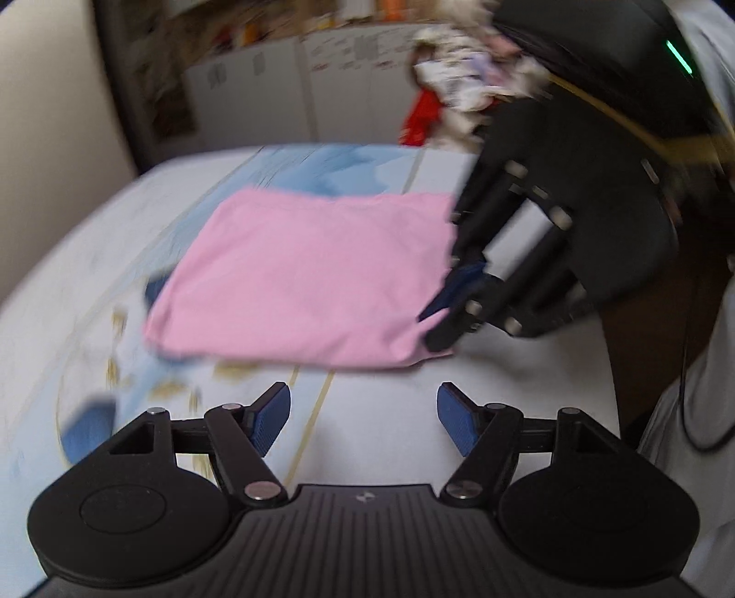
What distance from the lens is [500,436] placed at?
0.267 ft

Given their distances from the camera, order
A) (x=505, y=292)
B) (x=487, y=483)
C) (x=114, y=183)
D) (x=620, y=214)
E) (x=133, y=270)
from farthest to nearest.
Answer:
(x=114, y=183) > (x=133, y=270) > (x=505, y=292) > (x=620, y=214) > (x=487, y=483)

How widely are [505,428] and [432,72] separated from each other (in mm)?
682

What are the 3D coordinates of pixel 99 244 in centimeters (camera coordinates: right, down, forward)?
(-38.7, -8.9, 38.6)

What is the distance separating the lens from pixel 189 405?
195 millimetres

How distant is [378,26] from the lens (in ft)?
4.581

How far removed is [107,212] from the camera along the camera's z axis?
46.9 cm

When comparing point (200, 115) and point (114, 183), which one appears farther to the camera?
point (200, 115)

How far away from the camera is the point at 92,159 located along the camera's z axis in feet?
2.896

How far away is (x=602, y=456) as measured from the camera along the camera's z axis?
0.061 metres

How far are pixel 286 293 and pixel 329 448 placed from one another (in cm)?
12.4

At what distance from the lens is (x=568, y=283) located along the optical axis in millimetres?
111

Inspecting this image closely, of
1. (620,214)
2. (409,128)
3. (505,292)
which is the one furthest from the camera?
(409,128)

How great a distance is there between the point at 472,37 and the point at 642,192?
0.654 m

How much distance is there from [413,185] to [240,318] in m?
0.241

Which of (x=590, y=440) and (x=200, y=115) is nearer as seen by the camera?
(x=590, y=440)

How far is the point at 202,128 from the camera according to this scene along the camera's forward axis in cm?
216.4

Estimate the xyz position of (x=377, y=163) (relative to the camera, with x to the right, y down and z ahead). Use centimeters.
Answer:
(1.5, -18.4, 42.4)

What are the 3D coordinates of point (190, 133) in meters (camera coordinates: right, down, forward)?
(-1.382, -1.355, 2.228)

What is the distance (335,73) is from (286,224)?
1.852 metres

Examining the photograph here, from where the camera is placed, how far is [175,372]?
216 millimetres

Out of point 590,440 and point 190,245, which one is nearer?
point 590,440

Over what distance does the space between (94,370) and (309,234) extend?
228 millimetres
